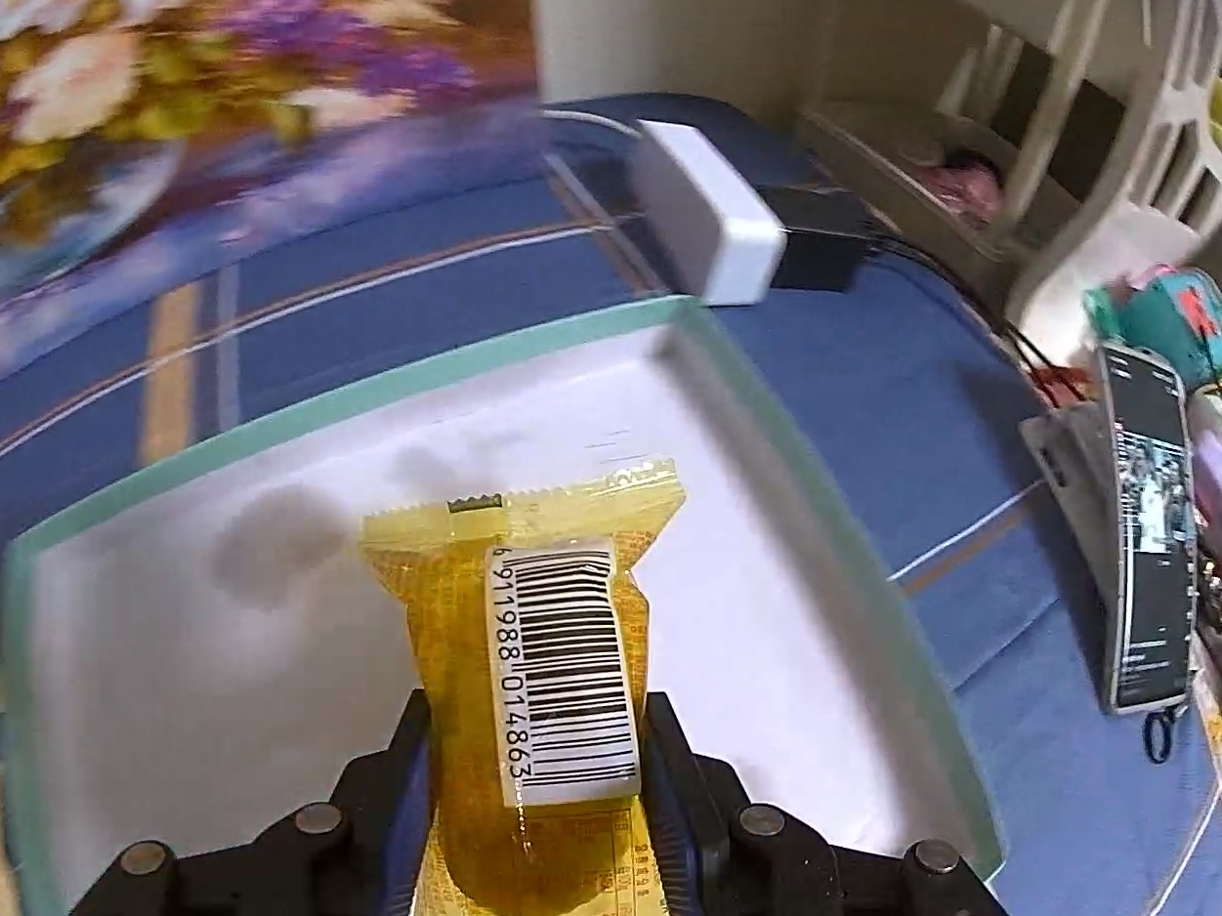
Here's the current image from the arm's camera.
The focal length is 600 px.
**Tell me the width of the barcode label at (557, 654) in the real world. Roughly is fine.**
That'd be about 2 centimetres.

